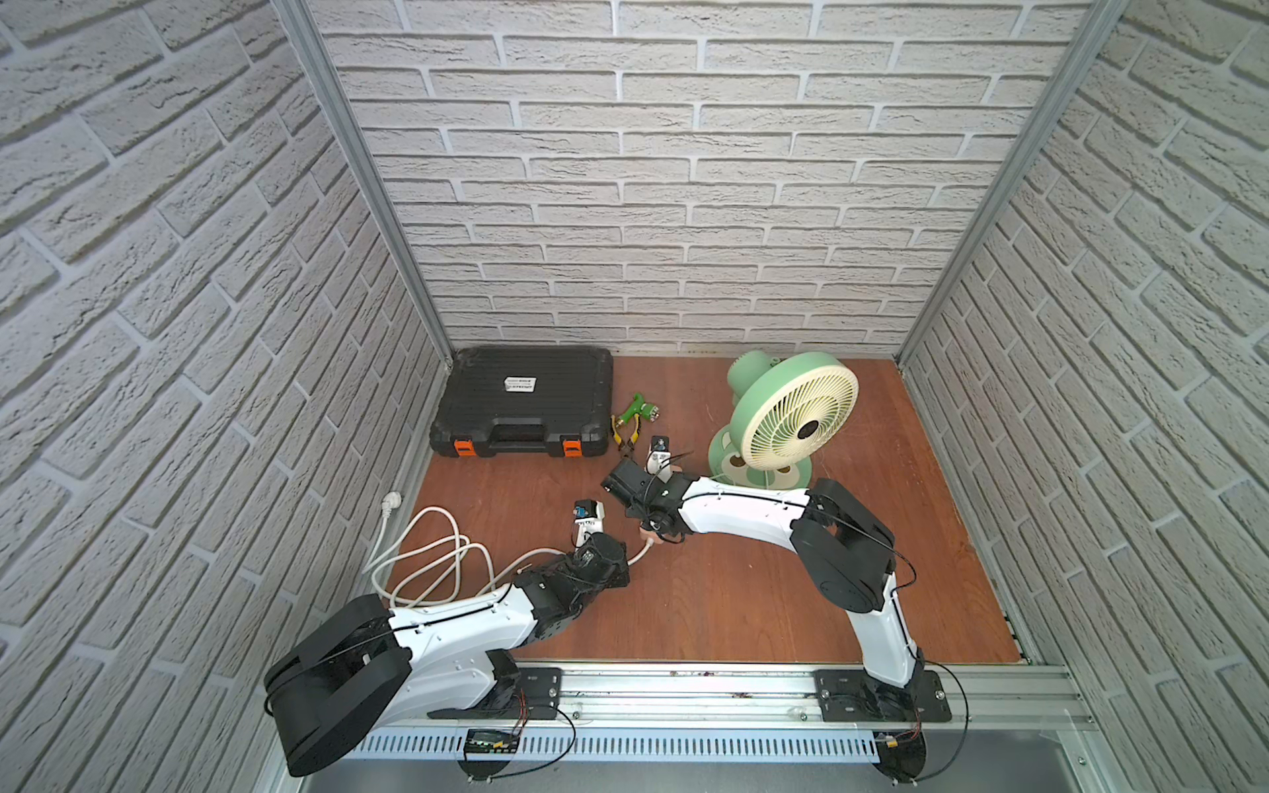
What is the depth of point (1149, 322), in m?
0.646
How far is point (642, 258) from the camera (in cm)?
105.1
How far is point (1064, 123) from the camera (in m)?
0.789
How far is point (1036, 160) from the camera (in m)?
0.844
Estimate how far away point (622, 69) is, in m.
0.770
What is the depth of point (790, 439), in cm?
80.5
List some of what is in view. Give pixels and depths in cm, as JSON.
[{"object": "black plastic tool case", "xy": [501, 400], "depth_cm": 106.2}, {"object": "green spray nozzle", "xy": [638, 405], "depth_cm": 109.4}]
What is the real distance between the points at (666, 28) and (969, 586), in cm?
107.5
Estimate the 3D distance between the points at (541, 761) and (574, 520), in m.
0.346
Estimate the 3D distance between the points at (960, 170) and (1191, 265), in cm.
41.8
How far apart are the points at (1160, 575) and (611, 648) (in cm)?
78.4
